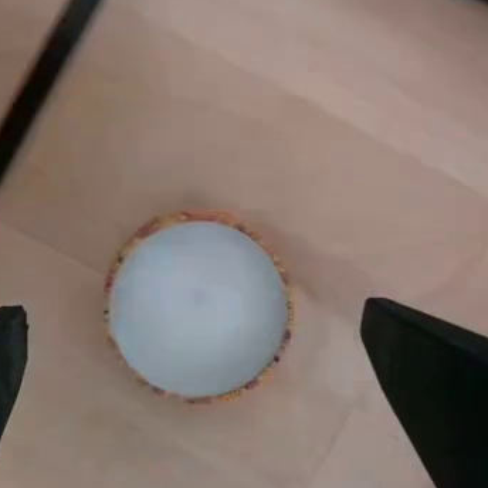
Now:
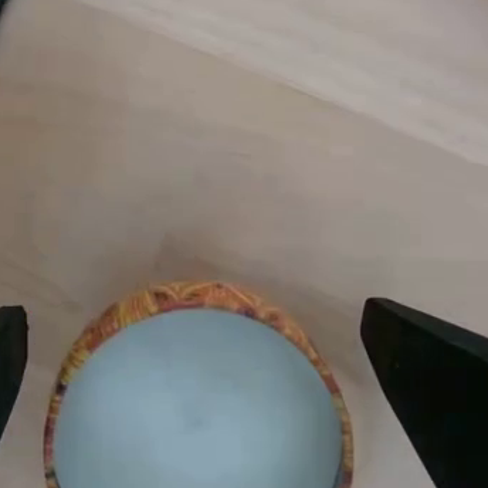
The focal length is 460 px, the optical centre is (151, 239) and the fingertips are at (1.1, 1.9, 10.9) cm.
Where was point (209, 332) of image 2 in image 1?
[214, 238]
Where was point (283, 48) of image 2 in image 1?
[284, 63]
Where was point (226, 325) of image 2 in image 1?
[224, 234]
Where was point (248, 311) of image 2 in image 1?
[240, 227]
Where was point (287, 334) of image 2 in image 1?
[261, 244]
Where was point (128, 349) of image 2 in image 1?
[164, 245]
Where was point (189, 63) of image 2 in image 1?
[218, 68]
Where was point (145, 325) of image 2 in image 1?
[176, 229]
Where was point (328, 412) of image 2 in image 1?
[280, 295]
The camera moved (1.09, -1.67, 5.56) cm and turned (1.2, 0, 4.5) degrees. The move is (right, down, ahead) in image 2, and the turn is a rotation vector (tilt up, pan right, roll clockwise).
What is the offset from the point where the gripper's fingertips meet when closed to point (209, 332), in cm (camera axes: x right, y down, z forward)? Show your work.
In image 1: (214, 238)
Lens distortion: small
Without the rotation = (214, 238) rotated by (-1.2, 0, -4.5) degrees = (214, 243)
Disparity in y = 243 - 332 = -89 px
Pixels from centre = 243 - 239 = 4 px
Depth = (focal length × move down - pixels from centre × move ahead) / disparity = (460 × (-1.67) - 4 × 5.56) / (-89) = (-768.2 - 22.24) / (-89) = -790.44 / (-89) = 8.9 cm
Right of the camera = (x - centre x) × depth / focal length = (209 - 151) × 8.9 / 460 = 1.1 cm
Down from the camera = (y - centre y) × depth / focal length = (332 - 239) × 8.9 / 460 = 1.8 cm
From the fingertips = (right, down, depth) - fingertips = (1.1, 1.8, 8.9) - (1.1, 1.9, 10.9) = (0.0, -0.1, -2.0) cm
Between the fingers? yes
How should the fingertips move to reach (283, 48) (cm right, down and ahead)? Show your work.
In image 1: (284, 63)
Lens distortion: small
Without the rotation = (284, 63) rotated by (-1.2, 0, -4.5) degrees = (269, 64)
Disparity in y = 64 - 48 = 16 px
Pixels from centre = 64 - 239 = -175 px
Depth = (focal length × move down - pixels from centre × move ahead) / disparity = (460 × (-1.67) - (-175) × 5.56) / 16 = (-768.2 - (-973)) / 16 = 204.8 / 16 = 12.8 cm
Right of the camera = (x - centre x) × depth / focal length = (283 - 151) × 12.8 / 460 = 3.7 cm
Down from the camera = (y - centre y) × depth / focal length = (48 - 239) × 12.8 / 460 = -5.3 cm
From the fingertips = (right, down, depth) - fingertips = (3.7, -5.3, 12.8) - (1.1, 1.9, 10.9) = (2.6, -7.2, 1.9) cm
Between the fingers? no
